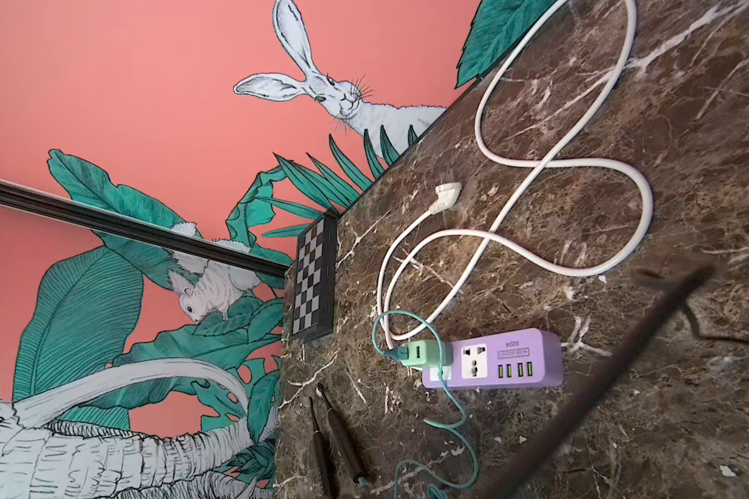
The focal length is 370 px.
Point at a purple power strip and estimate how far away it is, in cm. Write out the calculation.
Pixel: (517, 358)
Endpoints: (452, 359), (561, 357)
Size in pixels = sqrt((561 - 452)^2 + (359 - 357)^2) = 109 px
Real size: about 11.1 cm
Depth = focal length * real size / size in pixels = 370 * 11.1 / 109 = 37.7 cm
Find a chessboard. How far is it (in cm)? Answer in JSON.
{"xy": [316, 243], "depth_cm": 81.5}
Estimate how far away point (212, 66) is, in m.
0.56
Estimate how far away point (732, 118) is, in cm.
28.9
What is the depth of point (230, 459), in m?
0.87
